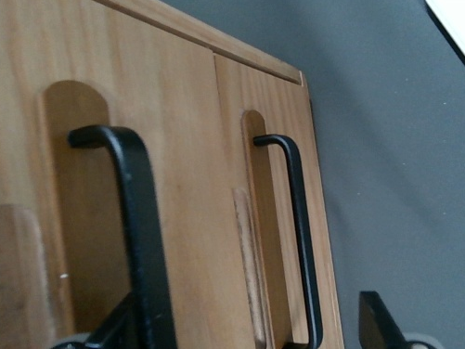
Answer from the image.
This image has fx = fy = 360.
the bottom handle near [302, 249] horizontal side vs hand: Right
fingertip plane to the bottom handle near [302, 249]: 10.7 cm
